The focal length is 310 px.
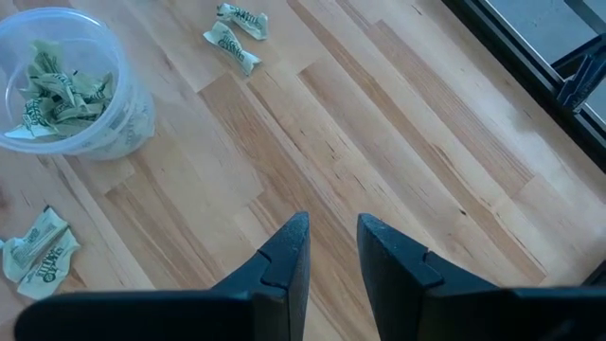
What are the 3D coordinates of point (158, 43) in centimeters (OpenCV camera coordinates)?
(-15.3, -13.0, 30.9)

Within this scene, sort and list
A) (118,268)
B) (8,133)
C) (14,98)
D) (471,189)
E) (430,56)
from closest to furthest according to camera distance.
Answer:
1. (8,133)
2. (14,98)
3. (118,268)
4. (471,189)
5. (430,56)

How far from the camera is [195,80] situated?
304 mm

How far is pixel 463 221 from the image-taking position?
29.6 centimetres

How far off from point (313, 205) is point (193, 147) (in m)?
0.127

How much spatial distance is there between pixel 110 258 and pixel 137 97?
143 mm

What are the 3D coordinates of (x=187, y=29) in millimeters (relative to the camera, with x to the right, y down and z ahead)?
(-125, -146, 313)

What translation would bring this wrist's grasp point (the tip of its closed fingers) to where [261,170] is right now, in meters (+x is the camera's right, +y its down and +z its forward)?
(-0.056, -0.020, 0.183)

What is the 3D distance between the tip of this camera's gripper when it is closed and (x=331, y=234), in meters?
0.181

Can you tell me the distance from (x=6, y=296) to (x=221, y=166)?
0.207m

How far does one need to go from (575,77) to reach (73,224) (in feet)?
1.639

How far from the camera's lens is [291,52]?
1.037 ft

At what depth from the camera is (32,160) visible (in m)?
0.279

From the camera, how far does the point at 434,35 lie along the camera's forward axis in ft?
1.085

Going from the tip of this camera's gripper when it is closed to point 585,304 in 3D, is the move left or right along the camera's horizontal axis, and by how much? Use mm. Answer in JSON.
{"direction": "right", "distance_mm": 22}

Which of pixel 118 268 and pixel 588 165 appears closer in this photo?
pixel 118 268

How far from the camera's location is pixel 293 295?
0.215 feet

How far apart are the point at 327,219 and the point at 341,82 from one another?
0.455ft

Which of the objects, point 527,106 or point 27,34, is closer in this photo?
point 27,34

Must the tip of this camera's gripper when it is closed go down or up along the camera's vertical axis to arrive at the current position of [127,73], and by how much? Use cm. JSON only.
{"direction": "up", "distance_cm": 8.8}

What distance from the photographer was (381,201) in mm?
294

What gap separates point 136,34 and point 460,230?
1.234 ft

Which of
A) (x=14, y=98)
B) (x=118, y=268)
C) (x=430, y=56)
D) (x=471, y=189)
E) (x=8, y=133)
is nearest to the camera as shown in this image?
(x=8, y=133)

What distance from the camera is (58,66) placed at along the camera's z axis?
9.46 inches

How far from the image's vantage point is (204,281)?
0.887 ft

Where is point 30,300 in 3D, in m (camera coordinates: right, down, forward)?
(-0.236, 0.109, 0.257)

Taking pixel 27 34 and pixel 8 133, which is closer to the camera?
pixel 8 133
